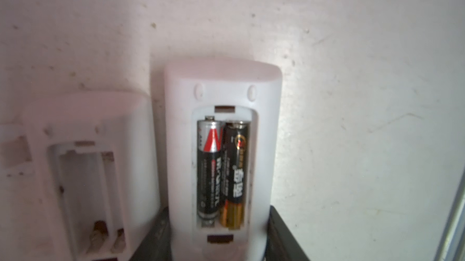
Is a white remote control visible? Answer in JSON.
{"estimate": true}
